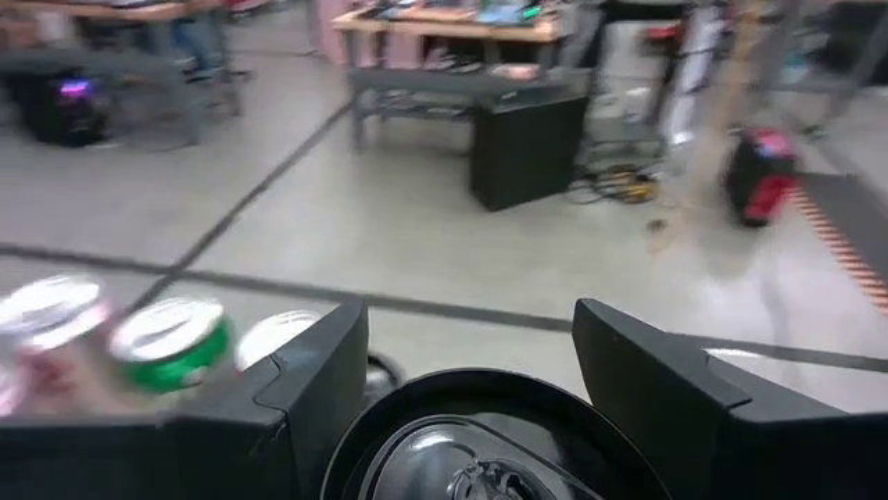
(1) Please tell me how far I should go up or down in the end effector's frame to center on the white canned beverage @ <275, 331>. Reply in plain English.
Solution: For the arm to point straight at the white canned beverage @ <275, 331>, its up/down shift in the gripper's frame is 10.3 centimetres down.
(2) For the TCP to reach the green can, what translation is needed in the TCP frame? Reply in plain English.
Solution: Shift 18.5 centimetres to the left, 10.6 centimetres down and 14.8 centimetres forward.
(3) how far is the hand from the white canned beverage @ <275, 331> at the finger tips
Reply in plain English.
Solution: About 22.8 centimetres straight-line.
